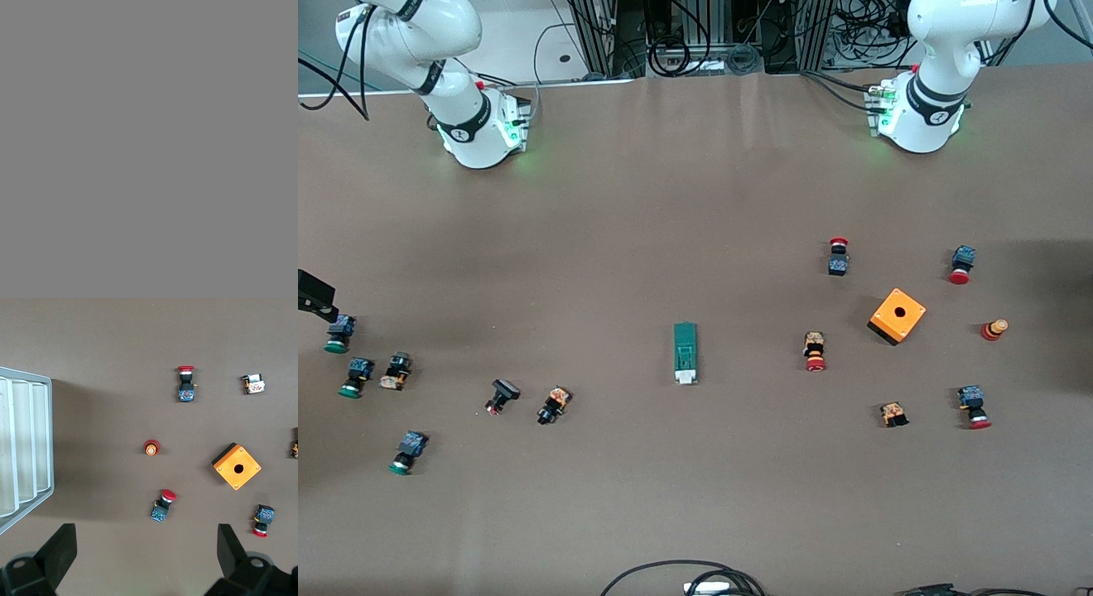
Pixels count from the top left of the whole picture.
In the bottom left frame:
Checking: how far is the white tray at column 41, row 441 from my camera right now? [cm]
57.0 centimetres
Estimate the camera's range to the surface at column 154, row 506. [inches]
23.8 inches
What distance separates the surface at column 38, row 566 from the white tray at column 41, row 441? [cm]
50.1 centimetres
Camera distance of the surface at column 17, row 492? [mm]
481 millimetres
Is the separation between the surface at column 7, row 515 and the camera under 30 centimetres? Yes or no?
No
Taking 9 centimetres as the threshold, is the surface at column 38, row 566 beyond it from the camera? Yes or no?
Yes
